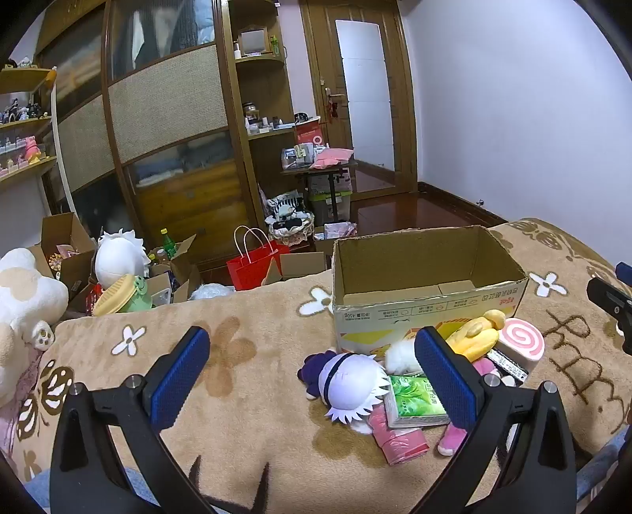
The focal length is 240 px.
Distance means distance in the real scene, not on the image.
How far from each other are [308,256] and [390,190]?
1593mm

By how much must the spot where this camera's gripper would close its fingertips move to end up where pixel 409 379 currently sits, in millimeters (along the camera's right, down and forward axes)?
(102, 92, 89)

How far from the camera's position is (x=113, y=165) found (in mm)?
925

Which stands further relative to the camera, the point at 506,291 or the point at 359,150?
the point at 359,150

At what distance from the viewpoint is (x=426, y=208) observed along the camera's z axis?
1857 mm

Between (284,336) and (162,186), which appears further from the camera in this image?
(162,186)

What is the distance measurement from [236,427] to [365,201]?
2096mm

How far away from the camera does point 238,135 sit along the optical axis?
1.06 meters

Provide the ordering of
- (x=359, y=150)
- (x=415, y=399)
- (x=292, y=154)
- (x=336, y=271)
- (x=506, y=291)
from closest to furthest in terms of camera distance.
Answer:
(x=415, y=399)
(x=506, y=291)
(x=336, y=271)
(x=292, y=154)
(x=359, y=150)

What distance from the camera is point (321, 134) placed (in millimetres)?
1572

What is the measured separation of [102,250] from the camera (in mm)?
641

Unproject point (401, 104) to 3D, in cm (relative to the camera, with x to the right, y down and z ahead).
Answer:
(77.9, -135.3, 172.4)

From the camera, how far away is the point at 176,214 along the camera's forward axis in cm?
125.0

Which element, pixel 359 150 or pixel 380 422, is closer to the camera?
pixel 380 422

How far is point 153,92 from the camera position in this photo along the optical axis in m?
0.81

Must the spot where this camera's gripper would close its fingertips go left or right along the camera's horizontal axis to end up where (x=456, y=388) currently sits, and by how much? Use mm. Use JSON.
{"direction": "right", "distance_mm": 49}

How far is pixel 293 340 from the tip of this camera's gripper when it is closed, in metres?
0.23

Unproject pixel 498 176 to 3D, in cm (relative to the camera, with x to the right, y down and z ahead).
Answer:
(127.2, -56.2, 124.1)

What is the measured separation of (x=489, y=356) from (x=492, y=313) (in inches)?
2.06

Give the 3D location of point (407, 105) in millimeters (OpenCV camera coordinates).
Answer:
(841, -1355, 1736)

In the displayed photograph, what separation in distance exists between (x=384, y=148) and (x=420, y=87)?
719 mm

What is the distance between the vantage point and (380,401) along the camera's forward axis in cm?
21.3

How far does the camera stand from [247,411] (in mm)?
250

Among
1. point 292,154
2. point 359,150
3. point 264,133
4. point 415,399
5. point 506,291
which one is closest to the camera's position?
point 415,399

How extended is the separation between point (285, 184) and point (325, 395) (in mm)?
1428

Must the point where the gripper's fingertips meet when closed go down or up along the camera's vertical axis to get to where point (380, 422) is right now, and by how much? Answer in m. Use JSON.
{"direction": "down", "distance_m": 0.135}

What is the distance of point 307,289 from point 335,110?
1.71 m
